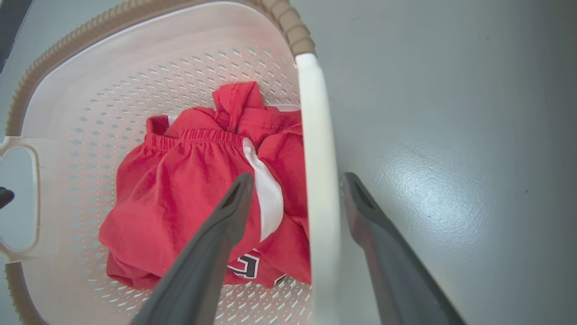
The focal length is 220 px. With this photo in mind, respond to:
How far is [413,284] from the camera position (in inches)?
2.50

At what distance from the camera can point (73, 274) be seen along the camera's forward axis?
19.5 centimetres

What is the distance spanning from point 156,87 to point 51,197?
147 mm

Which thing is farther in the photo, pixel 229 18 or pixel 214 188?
pixel 214 188

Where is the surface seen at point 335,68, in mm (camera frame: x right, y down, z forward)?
(44, -89, 215)

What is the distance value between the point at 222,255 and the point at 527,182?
0.232 meters

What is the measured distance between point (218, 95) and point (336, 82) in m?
0.111

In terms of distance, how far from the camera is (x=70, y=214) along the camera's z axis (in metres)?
0.208

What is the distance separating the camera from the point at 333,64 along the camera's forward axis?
21.5 centimetres

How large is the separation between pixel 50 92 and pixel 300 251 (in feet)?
0.780

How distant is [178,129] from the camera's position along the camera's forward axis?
20.8 centimetres

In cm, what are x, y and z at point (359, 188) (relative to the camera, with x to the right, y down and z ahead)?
(3.1, 1.2, 9.8)

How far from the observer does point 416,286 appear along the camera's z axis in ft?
0.205

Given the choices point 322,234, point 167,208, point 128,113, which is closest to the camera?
point 322,234

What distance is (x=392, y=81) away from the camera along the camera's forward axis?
0.200m

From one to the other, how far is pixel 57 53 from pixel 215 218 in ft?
0.570

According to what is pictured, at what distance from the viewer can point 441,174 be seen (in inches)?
7.29

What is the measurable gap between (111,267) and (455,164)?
32.2 centimetres

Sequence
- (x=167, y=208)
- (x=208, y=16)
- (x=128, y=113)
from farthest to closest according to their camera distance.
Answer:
(x=128, y=113), (x=167, y=208), (x=208, y=16)

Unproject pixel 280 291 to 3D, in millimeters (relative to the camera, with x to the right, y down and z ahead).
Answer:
(-8, 113, 188)

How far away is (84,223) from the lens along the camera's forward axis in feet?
0.705

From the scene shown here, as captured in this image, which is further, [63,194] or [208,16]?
[63,194]

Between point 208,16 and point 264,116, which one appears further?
point 264,116
